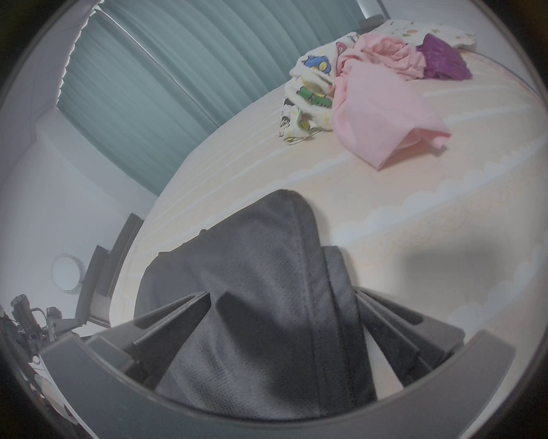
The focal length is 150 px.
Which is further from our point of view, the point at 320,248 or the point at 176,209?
the point at 176,209

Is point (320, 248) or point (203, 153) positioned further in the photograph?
point (203, 153)

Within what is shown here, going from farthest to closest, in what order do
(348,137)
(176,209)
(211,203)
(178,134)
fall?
1. (178,134)
2. (176,209)
3. (211,203)
4. (348,137)

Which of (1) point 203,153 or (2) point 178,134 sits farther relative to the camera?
(2) point 178,134

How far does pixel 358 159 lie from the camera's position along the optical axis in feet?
0.387

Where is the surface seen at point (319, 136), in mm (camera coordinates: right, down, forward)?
(59, -107, 171)

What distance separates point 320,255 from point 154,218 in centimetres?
70.1

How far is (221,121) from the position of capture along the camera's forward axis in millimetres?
1272

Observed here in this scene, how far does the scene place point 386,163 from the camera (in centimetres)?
10.0

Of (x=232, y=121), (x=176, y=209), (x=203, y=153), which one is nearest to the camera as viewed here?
(x=176, y=209)

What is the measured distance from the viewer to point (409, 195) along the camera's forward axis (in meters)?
0.079

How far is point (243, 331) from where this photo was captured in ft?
0.249

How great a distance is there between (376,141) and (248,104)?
150.0 cm

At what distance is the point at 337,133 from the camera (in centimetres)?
13.6

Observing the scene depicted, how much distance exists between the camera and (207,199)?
10.20 inches

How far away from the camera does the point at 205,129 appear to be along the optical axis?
1327 millimetres

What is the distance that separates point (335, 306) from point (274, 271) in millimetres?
41

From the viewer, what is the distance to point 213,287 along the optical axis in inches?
4.12

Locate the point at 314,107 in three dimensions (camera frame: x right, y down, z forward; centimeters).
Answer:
(5.0, -14.0, 15.4)

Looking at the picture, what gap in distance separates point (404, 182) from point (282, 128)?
17.7 centimetres

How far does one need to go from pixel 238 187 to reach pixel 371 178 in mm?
171

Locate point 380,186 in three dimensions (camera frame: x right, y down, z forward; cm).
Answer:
(8.0, -2.5, 9.5)

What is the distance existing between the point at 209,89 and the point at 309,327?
5.470ft
